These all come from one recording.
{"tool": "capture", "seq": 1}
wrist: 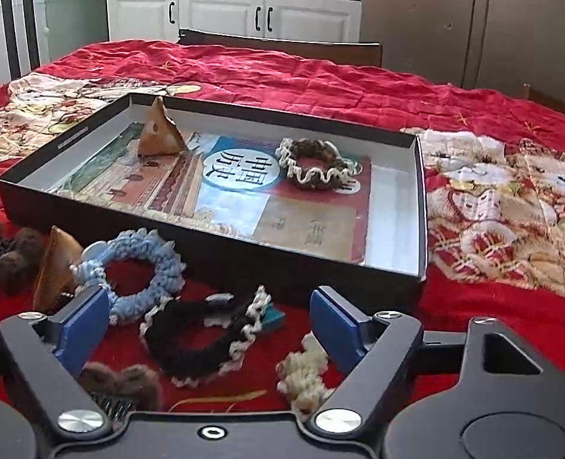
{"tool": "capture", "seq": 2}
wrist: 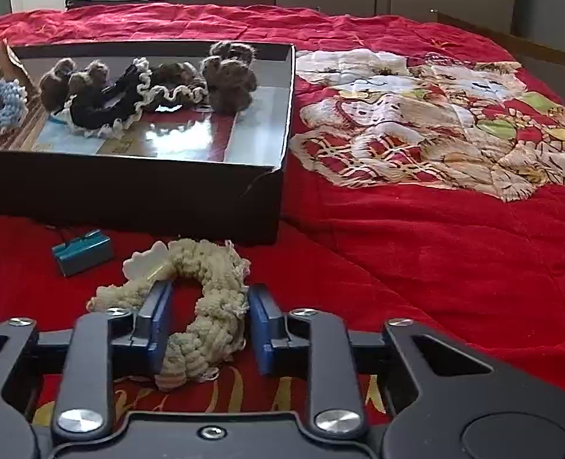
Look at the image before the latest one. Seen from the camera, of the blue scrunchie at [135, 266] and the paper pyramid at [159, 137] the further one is the paper pyramid.
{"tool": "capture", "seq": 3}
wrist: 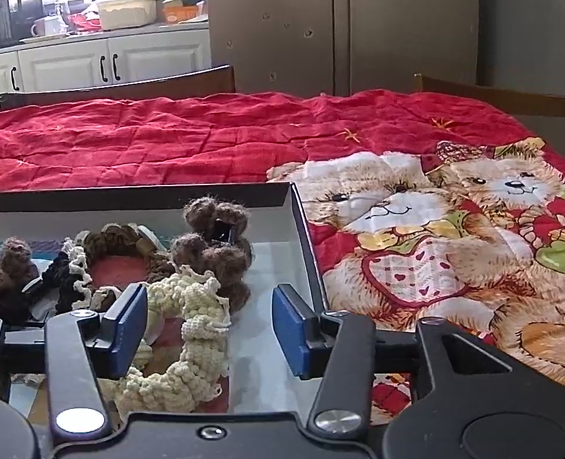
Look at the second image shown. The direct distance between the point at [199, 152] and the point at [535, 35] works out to 147.0 centimetres.
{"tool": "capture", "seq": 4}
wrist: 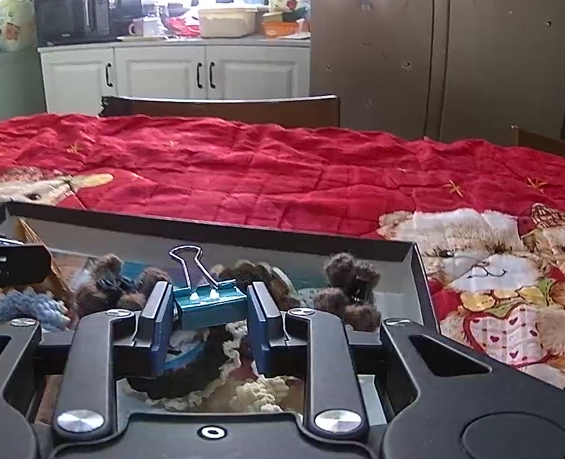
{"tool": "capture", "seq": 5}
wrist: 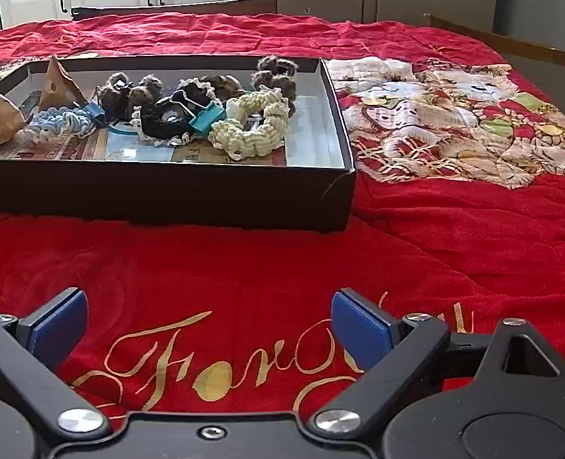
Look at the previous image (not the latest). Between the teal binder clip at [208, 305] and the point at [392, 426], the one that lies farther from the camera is the teal binder clip at [208, 305].
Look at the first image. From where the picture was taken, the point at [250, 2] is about 179.8 centimetres away.
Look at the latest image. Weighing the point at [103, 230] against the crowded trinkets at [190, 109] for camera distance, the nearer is the point at [103, 230].
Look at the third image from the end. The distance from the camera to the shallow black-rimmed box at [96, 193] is 25.8 centimetres.
